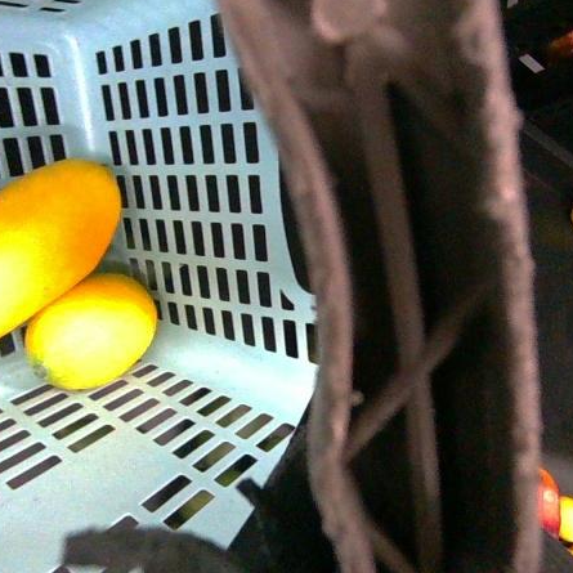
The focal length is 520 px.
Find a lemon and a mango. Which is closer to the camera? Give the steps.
Lemon: pixel (93, 330), depth ≈ 27.6 cm
Mango: pixel (16, 272), depth ≈ 23.6 cm
Compare the depths: 23.6 < 27.6
Closer to the camera: mango
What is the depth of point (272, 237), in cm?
27.1
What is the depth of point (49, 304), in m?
0.27
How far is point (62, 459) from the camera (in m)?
0.24
